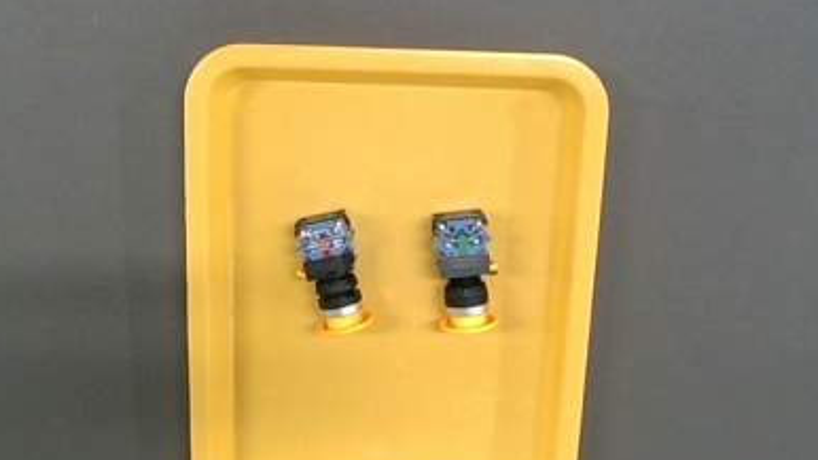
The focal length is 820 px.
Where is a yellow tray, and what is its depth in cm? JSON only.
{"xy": [407, 427], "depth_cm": 58.2}
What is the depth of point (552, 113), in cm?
53.3
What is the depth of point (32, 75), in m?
0.54
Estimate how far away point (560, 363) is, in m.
0.55
